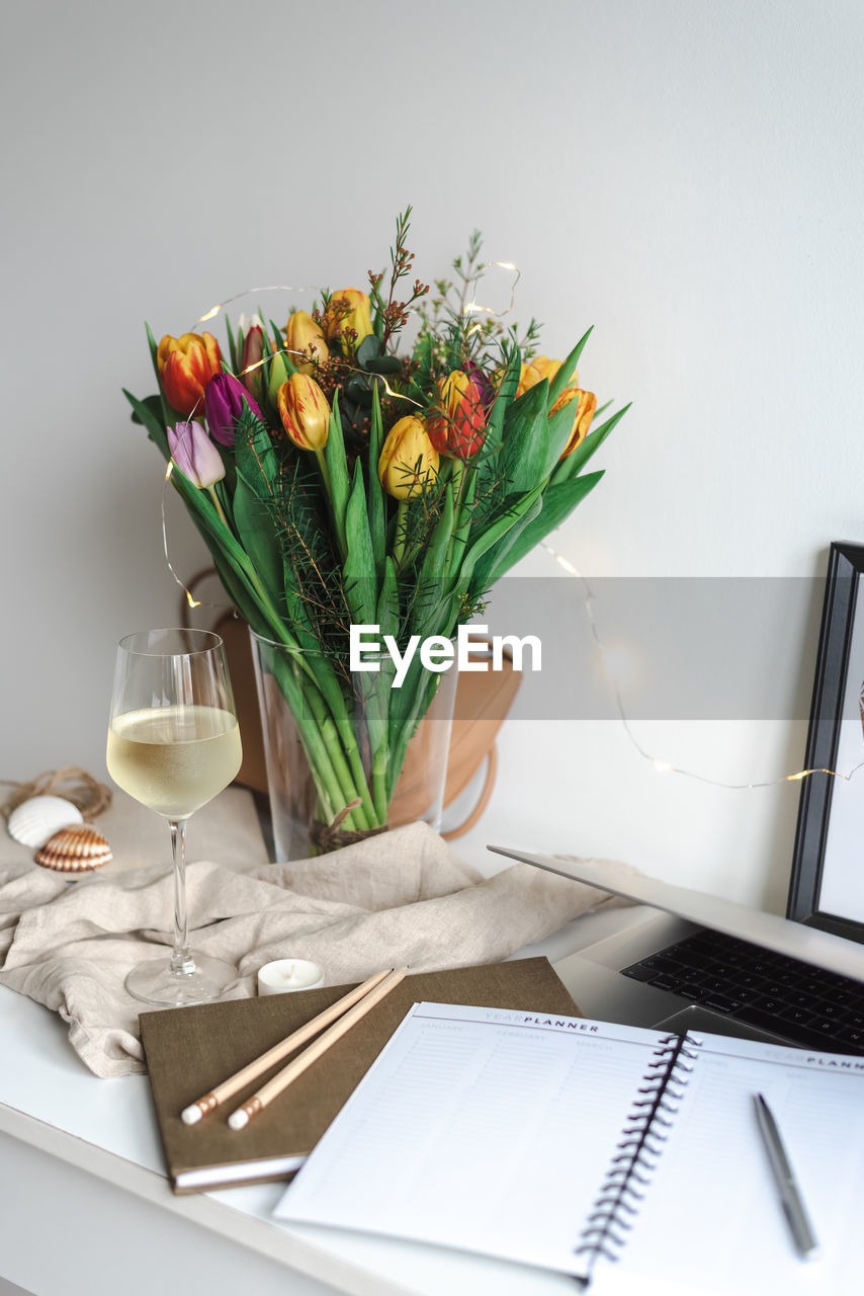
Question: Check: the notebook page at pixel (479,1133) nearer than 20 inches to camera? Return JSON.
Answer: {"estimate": false}

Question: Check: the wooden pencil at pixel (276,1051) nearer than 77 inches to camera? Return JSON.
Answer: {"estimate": true}

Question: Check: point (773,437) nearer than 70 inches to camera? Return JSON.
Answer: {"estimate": true}

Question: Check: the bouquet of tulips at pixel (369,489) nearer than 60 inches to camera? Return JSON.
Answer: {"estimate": true}

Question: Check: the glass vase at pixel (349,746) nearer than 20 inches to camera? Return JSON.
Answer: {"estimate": false}

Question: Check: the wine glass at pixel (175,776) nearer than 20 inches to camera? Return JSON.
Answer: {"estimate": false}

